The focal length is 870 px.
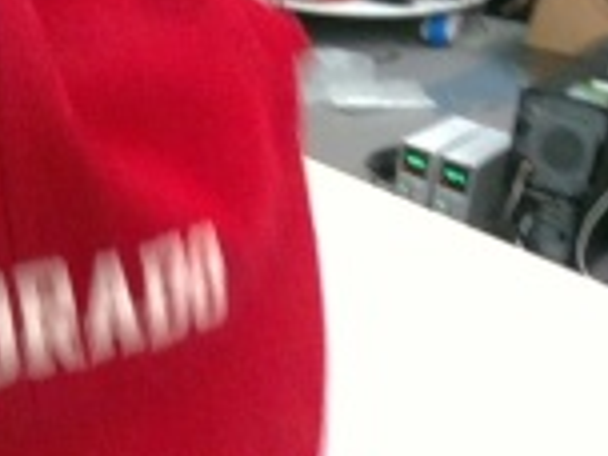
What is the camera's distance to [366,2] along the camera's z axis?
3.06 meters

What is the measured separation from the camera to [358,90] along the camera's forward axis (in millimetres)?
2729

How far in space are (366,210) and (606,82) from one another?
4.317ft

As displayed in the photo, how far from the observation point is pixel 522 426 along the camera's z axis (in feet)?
1.28

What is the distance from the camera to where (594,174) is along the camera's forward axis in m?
1.69

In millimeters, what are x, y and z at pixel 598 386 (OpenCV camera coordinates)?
(136, 74, 418)

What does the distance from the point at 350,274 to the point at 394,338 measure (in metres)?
0.06

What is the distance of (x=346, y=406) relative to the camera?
15.29 inches

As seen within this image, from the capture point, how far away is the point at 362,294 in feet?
1.53

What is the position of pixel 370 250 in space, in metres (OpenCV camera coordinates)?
(0.036, 0.013, 0.505)

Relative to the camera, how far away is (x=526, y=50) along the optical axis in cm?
317.2

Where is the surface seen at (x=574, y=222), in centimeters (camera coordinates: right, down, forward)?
(50.8, -0.8, 172.5)

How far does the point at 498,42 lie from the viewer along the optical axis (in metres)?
3.22

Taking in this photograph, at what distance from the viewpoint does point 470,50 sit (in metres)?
3.12
